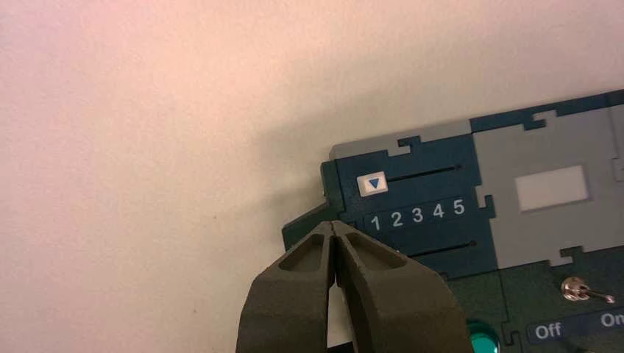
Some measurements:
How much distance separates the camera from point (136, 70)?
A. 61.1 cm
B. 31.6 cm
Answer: B
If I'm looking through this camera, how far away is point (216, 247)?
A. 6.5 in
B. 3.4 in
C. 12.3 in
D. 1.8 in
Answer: C
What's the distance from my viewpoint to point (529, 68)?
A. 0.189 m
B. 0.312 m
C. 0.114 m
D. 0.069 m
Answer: B
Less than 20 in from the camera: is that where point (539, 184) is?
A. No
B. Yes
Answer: B
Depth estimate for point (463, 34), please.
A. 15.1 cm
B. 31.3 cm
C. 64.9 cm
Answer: B
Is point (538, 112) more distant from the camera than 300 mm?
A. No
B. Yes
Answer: A
